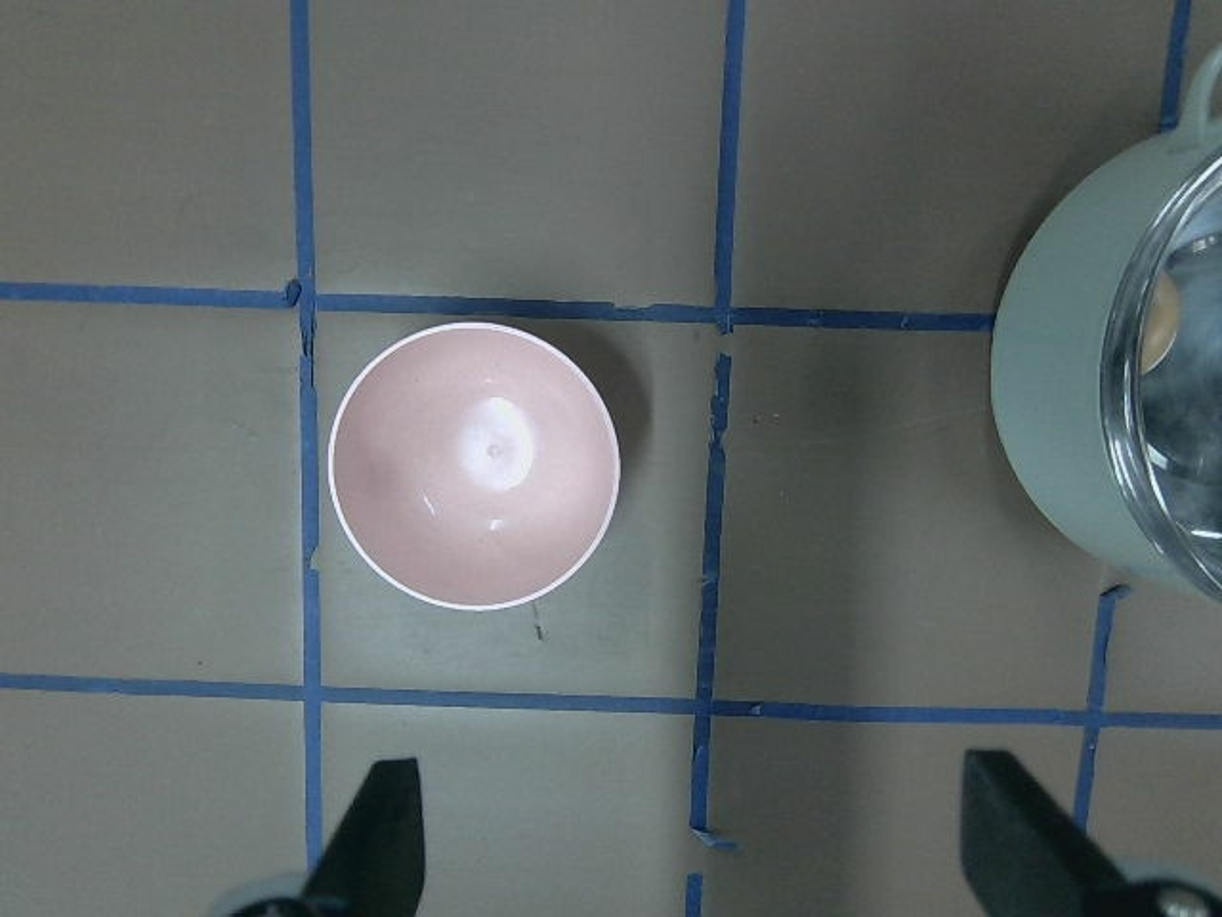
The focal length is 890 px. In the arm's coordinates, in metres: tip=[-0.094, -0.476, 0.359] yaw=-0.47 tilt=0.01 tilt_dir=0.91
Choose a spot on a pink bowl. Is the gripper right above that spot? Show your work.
Pink bowl: pixel (472, 453)
Spot straight below the gripper: (641, 496)
Error right in the picture ≈ -0.096 m
Error up in the picture ≈ 0.028 m
Picture right, in the arm's axes = (cos(yaw), sin(yaw)) = (cos(-0.47), sin(-0.47)) = (0.892, -0.453)
Picture up, in the arm's axes = (-sin(yaw), cos(yaw)) = (0.453, 0.892)
Move = error right · picture right + error up · picture up = -0.096 · (0.892, -0.453) + 0.028 · (0.453, 0.892) = (-0.073, 0.068) m
New position = tip + move = (-0.094, -0.476) + (-0.073, 0.068) = (-0.167, -0.408) m
Length of the move = √((-0.073)² + 0.068²) = 0.100 m
Lined up (within 0.02 m)? 0.100 ≥ 0.02, so no
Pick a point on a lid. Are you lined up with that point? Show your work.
Lid: pixel (1159, 383)
Spot straight below the gripper: (641, 496)
Error right in the picture ≈ 0.273 m
Error up in the picture ≈ 0.060 m
Picture right, in the arm's axes = (cos(yaw), sin(yaw)) = (cos(-0.47), sin(-0.47)) = (0.892, -0.453)
Picture up, in the arm's axes = (-sin(yaw), cos(yaw)) = (0.453, 0.892)
Move = error right · picture right + error up · picture up = 0.273 · (0.892, -0.453) + 0.060 · (0.453, 0.892) = (0.271, -0.070) m
New position = tip + move = (-0.094, -0.476) + (0.271, -0.070) = (0.177, -0.546) m
Length of the move = √(0.271² + (-0.070)²) = 0.280 m
Lined up (within 0.02 m)? 0.280 ≥ 0.02, so no
